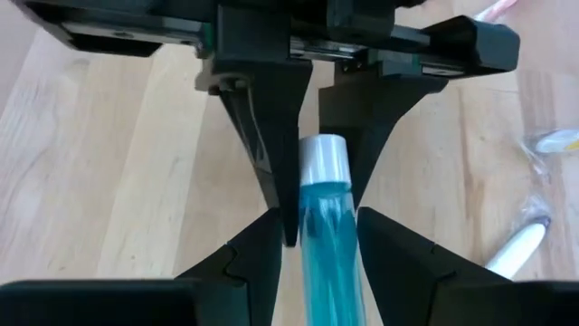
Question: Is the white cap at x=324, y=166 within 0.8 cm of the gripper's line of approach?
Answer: No

